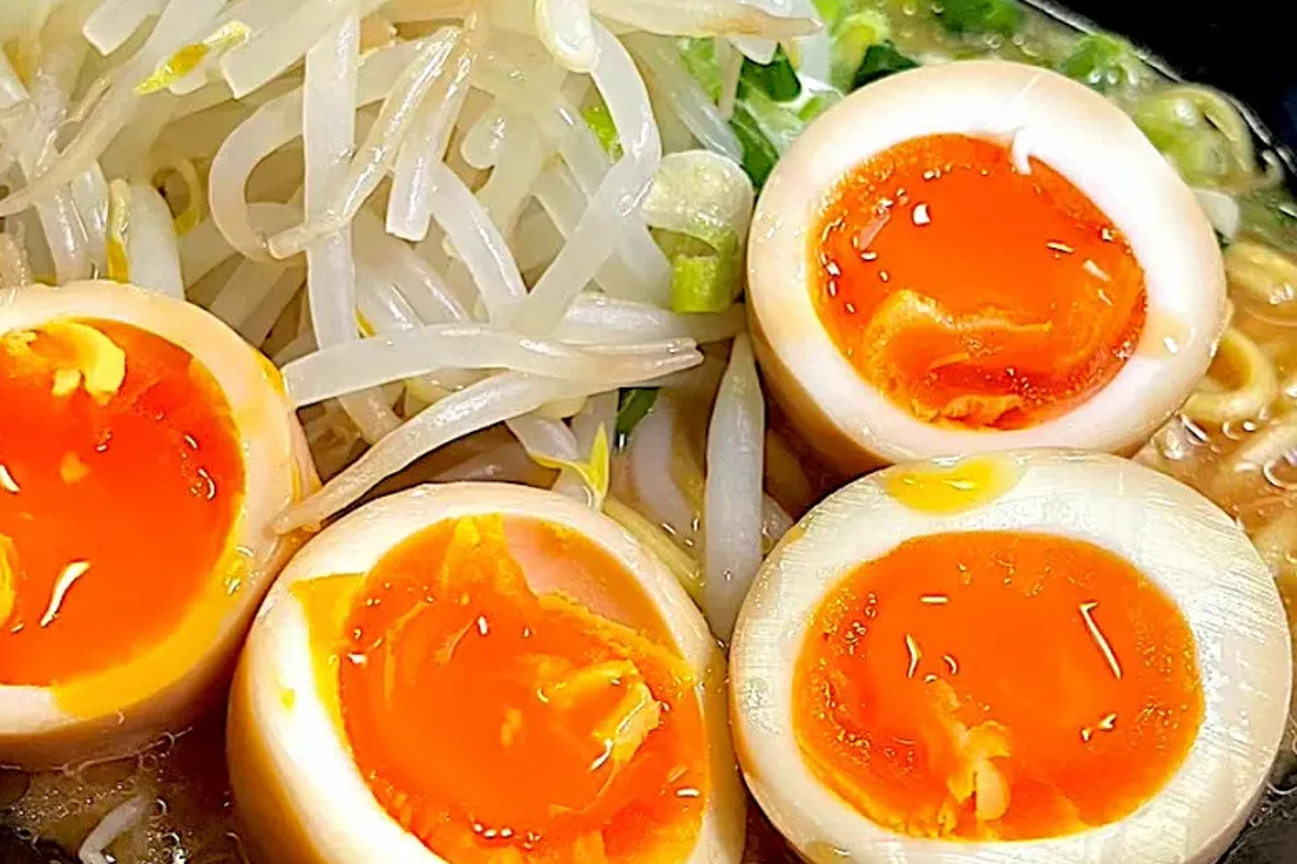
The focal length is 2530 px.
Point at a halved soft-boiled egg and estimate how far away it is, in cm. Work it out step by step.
Location: (1010, 690)
Opposite edges: (736, 700), (1289, 680)
Size in the image = sqrt((1289 - 736)^2 + (700 - 680)^2) = 553 px
True size ≈ 5.0 cm
Distance = focal length * true size / size in the image = 2530 * 5.0 / 553 = 22.9 cm
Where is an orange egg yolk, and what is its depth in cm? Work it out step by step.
Location: (997, 688)
Opposite edges: (794, 695), (1199, 685)
Size in the image = sqrt((1199 - 794)^2 + (695 - 685)^2) = 405 px
True size ≈ 3.6 cm
Distance = focal length * true size / size in the image = 2530 * 3.6 / 405 = 22.5 cm
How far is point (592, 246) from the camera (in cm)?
26.2
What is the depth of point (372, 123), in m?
0.26
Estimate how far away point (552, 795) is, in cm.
22.2
